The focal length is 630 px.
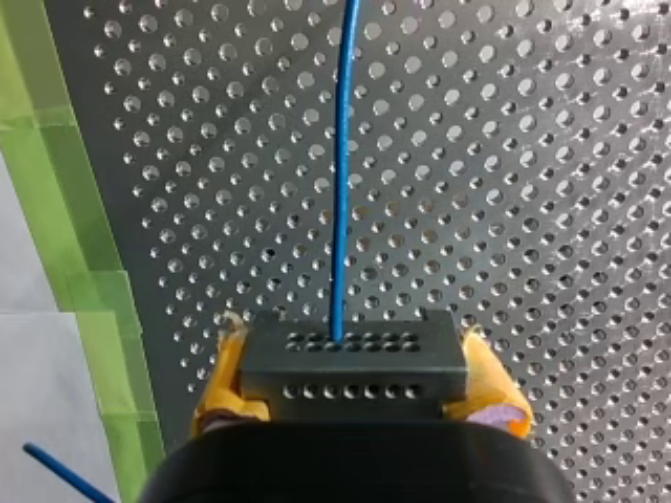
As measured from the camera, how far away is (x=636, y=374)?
1.350 feet

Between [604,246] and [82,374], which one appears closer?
[604,246]

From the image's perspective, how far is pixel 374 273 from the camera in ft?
1.304

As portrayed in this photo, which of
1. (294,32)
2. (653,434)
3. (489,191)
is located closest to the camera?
(294,32)

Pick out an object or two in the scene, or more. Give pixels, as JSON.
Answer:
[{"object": "blue cable", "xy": [342, 158]}]

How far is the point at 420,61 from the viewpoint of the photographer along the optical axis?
1.146 ft

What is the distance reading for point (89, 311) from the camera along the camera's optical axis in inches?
16.37

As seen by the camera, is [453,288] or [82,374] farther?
[82,374]

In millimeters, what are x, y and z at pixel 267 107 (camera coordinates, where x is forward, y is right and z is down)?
(361, -39, -81)

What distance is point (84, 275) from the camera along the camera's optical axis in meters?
0.406

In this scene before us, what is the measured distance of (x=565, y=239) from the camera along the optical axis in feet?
1.247

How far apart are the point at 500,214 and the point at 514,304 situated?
0.206ft

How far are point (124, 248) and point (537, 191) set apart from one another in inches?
10.01

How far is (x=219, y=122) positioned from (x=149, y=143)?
1.71 inches

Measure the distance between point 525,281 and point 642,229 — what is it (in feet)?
0.242

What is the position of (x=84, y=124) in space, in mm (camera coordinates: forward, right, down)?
(371, -145, -73)

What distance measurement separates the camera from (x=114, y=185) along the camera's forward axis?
15.09 inches

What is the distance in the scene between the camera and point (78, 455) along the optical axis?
465 mm
